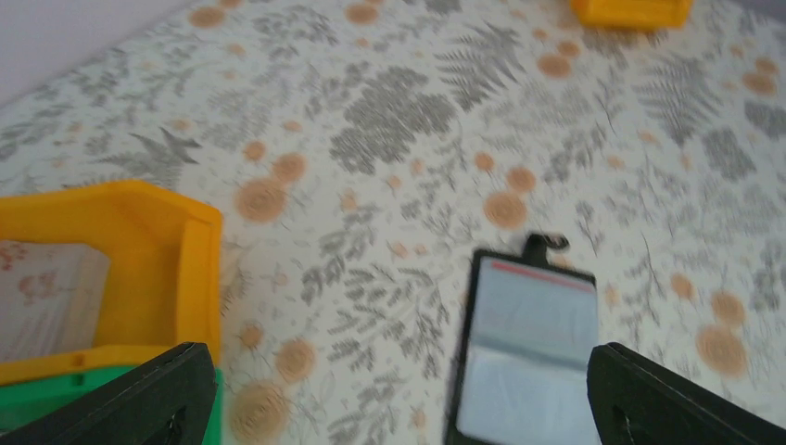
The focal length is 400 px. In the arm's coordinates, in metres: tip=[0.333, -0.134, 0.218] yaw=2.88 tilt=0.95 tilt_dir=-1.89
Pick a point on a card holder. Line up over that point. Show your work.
Card holder: pixel (519, 403)
Spot straight below the gripper: (382, 420)
Offset right in the image ~ 0.098 m
Offset up in the image ~ 0.010 m
Image right, in the arm's axes = (cos(yaw), sin(yaw)) = (cos(2.88), sin(2.88)) = (-0.966, 0.259)
Image up, in the arm's axes = (-sin(yaw), cos(yaw)) = (-0.259, -0.966)
Move = offset right * image right + offset up * image up = 0.098 * (-0.966, 0.259) + 0.010 * (-0.259, -0.966) = (-0.097, 0.016) m
Target = tip + move = (0.333, -0.134) + (-0.097, 0.016) = (0.236, -0.118) m
Length of the move = sqrt((-0.097)**2 + 0.016**2) = 0.098 m
Lined up before the move (within 0.02 m)? 0.098 >= 0.02, so no
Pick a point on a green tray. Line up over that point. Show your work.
Green tray: pixel (31, 399)
Spot straight below the gripper: (382, 420)
Offset right in the image ~ -0.180 m
Offset up in the image ~ 0.005 m
Image right, in the arm's axes = (cos(yaw), sin(yaw)) = (cos(2.88), sin(2.88)) = (-0.966, 0.259)
Image up, in the arm's axes = (-sin(yaw), cos(yaw)) = (-0.259, -0.966)
Move = offset right * image right + offset up * image up = -0.180 * (-0.966, 0.259) + 0.005 * (-0.259, -0.966) = (0.173, -0.051) m
Target = tip + move = (0.333, -0.134) + (0.173, -0.051) = (0.506, -0.185) m
Length of the move = sqrt(0.173**2 + (-0.051)**2) = 0.180 m
Lined up before the move (within 0.02 m)? 0.180 >= 0.02, so no
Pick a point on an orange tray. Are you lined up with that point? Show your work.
Orange tray: pixel (154, 229)
Spot straight below the gripper: (382, 420)
Offset right in the image ~ -0.175 m
Offset up in the image ~ 0.128 m
Image right, in the arm's axes = (cos(yaw), sin(yaw)) = (cos(2.88), sin(2.88)) = (-0.966, 0.259)
Image up, in the arm's axes = (-sin(yaw), cos(yaw)) = (-0.259, -0.966)
Move = offset right * image right + offset up * image up = -0.175 * (-0.966, 0.259) + 0.128 * (-0.259, -0.966) = (0.136, -0.169) m
Target = tip + move = (0.333, -0.134) + (0.136, -0.169) = (0.469, -0.303) m
Length of the move = sqrt(0.136**2 + (-0.169)**2) = 0.217 m
Lined up (within 0.02 m)? 0.217 >= 0.02, so no
